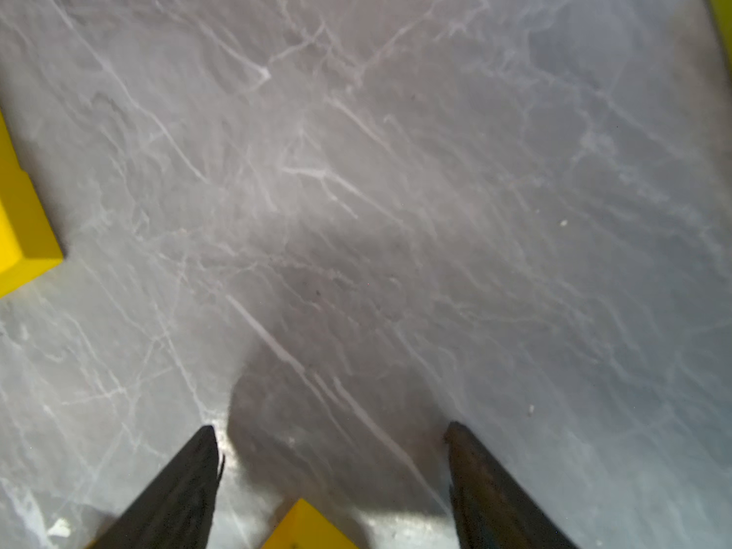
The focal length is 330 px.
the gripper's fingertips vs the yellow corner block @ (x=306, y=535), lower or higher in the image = higher
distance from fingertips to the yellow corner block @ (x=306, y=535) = 2.5 centimetres
